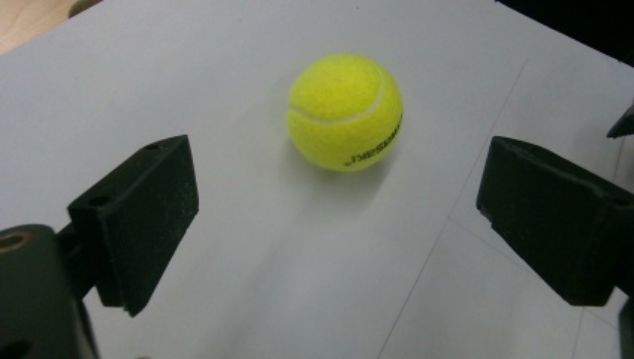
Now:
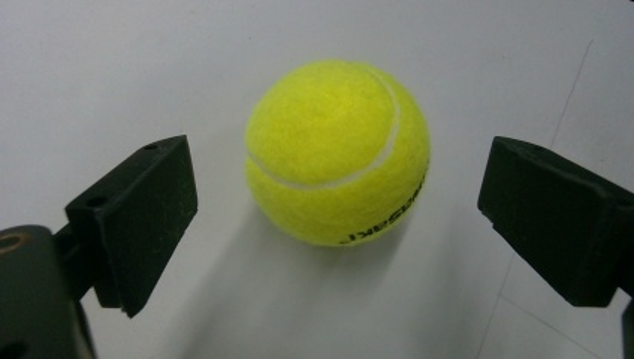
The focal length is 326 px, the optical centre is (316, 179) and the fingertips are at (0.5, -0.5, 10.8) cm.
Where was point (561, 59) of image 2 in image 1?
[505, 69]
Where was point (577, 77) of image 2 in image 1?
[515, 83]
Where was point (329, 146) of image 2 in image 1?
[343, 98]
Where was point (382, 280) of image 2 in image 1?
[367, 209]
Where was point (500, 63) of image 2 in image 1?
[461, 70]
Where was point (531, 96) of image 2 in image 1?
[481, 94]
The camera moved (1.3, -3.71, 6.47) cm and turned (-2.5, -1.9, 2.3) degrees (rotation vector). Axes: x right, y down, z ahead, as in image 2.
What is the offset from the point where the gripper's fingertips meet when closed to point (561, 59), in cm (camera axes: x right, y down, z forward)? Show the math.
In image 1: (505, 69)
Lens distortion: small
Without the rotation = (505, 69) rotated by (2.5, 1.9, -2.3) degrees = (518, 42)
Shift in x = 518 - 561 = -43 px
Pixels from centre = 518 - 316 = 202 px
Depth = (focal length × move right - pixels from centre × move ahead) / shift = (326 × 1.3 - 202 × 6.47) / (-43) = (423.8 - 1306.94) / (-43) = -883.14 / (-43) = 20.5 cm
Right of the camera ≈ 15.6 cm
Down from the camera ≈ -7.7 cm
Offset = (right, down, depth) - fingertips = (15.6, -7.7, 20.5) - (0.5, -0.5, 10.8) = (15.1, -7.2, 9.7) cm
Between the fingers? no
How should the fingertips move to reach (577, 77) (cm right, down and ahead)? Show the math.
In image 1: (515, 83)
Lens distortion: small
Without the rotation = (515, 83) rotated by (2.5, 1.9, -2.3) degrees = (529, 57)
Shift in x = 529 - 577 = -48 px
Pixels from centre = 529 - 316 = 213 px
Depth = (focal length × move right - pixels from centre × move ahead) / shift = (326 × 1.3 - 213 × 6.47) / (-48) = (423.8 - 1378.11) / (-48) = -954.31 / (-48) = 19.9 cm
Right of the camera ≈ 16.2 cm
Down from the camera ≈ -6.3 cm
Offset = (right, down, depth) - fingertips = (16.2, -6.3, 19.9) - (0.5, -0.5, 10.8) = (15.7, -5.8, 9.1) cm
Between the fingers? no
